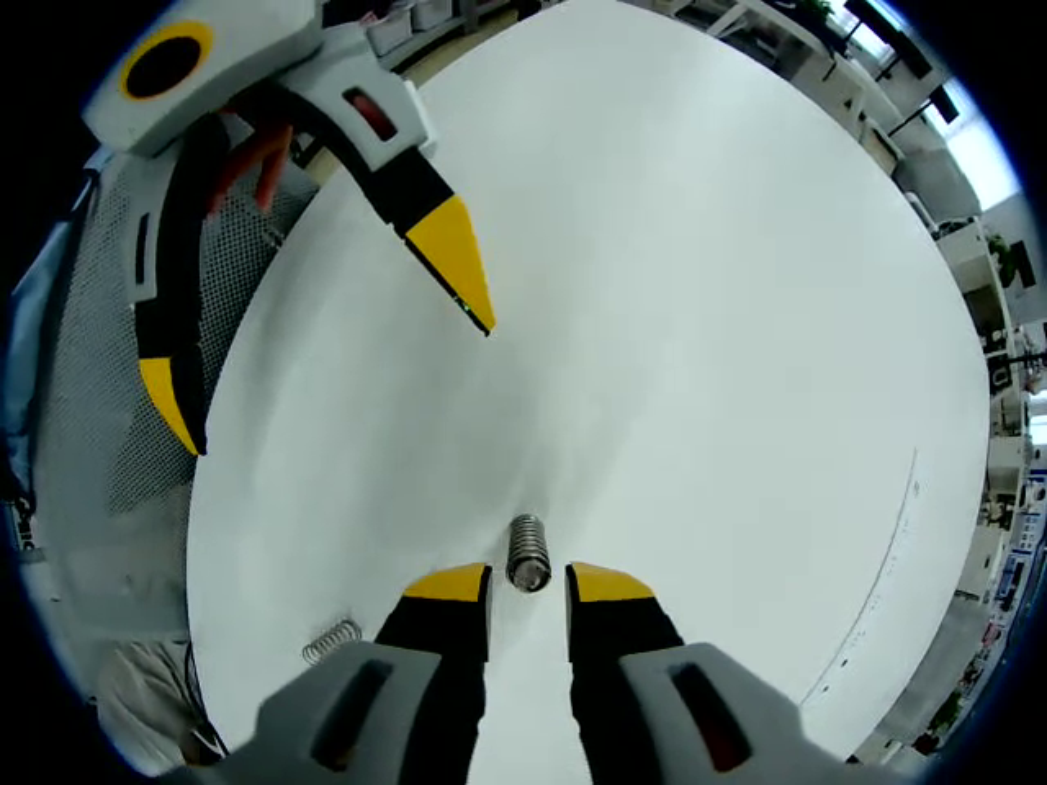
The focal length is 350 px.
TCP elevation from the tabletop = 0.041 metres
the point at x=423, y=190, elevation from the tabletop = 0.084 metres
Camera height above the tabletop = 0.170 metres
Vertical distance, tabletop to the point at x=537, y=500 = 0.000 metres
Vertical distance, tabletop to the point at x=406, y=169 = 0.089 metres
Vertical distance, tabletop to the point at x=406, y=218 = 0.080 metres
